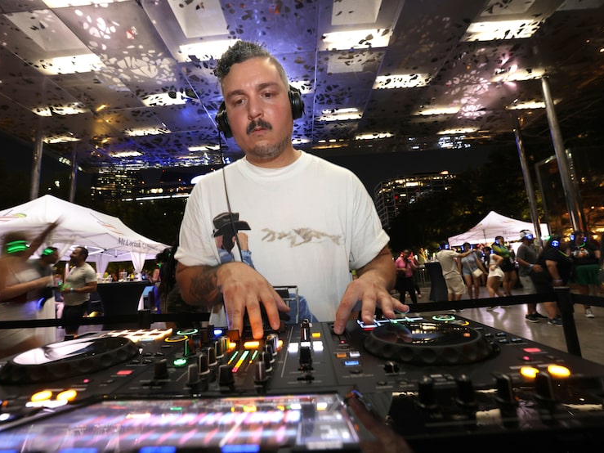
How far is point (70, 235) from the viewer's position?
5.57 metres

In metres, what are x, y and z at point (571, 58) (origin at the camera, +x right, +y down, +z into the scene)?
(4.80, -3.00, 5.96)

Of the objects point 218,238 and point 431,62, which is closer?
point 218,238

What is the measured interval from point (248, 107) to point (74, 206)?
19.0 ft

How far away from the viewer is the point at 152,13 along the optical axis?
161 inches

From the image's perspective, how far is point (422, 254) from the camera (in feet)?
35.1

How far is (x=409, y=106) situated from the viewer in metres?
6.97

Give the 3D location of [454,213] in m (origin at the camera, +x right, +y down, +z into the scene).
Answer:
(5.70, -0.48, 12.36)

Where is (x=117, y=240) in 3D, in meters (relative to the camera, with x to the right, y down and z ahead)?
(-3.41, 0.26, 5.90)

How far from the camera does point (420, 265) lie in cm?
1062

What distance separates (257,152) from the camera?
4.30 feet

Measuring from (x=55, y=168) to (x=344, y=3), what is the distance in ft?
28.5

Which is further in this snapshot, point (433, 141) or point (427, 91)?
point (433, 141)

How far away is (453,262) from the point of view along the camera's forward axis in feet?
21.9

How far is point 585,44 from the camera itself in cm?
566

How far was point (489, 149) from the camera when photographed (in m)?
10.5

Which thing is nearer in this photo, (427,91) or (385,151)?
(427,91)

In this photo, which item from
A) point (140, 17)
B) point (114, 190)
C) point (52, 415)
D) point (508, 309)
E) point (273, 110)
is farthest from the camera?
point (114, 190)

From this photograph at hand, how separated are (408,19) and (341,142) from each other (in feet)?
13.1

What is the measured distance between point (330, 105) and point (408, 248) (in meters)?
4.34

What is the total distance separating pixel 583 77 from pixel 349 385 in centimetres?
912

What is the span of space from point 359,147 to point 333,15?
15.5 ft

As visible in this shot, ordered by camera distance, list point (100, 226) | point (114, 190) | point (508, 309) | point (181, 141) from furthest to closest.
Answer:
1. point (114, 190)
2. point (181, 141)
3. point (508, 309)
4. point (100, 226)
